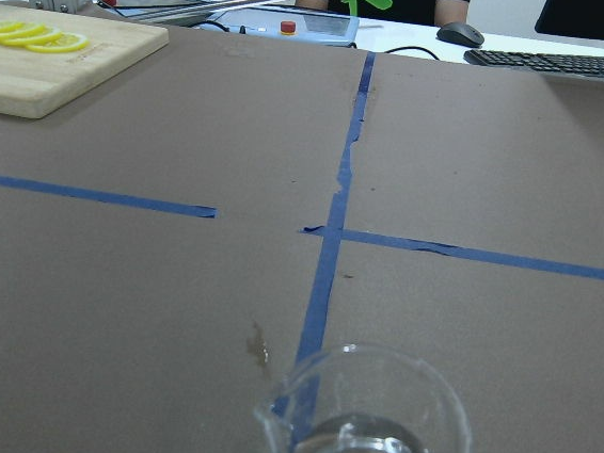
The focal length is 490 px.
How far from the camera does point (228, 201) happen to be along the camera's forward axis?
312 millimetres

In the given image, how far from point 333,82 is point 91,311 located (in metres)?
0.365

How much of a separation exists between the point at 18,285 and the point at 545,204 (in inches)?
12.80

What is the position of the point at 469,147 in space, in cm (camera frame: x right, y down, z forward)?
(14.0, -6.6, 40.7)

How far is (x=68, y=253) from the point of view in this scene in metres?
0.260

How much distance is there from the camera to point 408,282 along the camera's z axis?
261 millimetres

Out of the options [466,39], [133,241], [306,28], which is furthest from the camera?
[466,39]

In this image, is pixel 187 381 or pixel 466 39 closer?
pixel 187 381

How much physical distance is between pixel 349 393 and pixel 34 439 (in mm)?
114

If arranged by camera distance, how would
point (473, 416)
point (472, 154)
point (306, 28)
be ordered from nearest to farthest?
point (473, 416), point (472, 154), point (306, 28)

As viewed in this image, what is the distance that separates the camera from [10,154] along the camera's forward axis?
33.9 cm

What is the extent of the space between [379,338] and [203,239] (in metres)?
0.113

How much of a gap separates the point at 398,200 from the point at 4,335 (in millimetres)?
232

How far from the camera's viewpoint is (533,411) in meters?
0.201

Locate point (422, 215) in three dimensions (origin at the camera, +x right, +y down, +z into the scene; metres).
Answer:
(0.077, -0.007, 0.315)

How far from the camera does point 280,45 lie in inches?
24.02

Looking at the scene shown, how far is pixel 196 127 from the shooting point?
39.8 centimetres

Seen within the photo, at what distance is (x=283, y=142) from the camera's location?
38.7 cm

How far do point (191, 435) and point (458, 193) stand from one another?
0.794 feet

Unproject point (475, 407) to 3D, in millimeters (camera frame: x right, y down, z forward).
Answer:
(71, 74, 201)

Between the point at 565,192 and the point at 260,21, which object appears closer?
the point at 565,192

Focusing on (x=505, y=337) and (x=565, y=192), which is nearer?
(x=505, y=337)

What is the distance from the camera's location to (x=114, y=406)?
0.190m
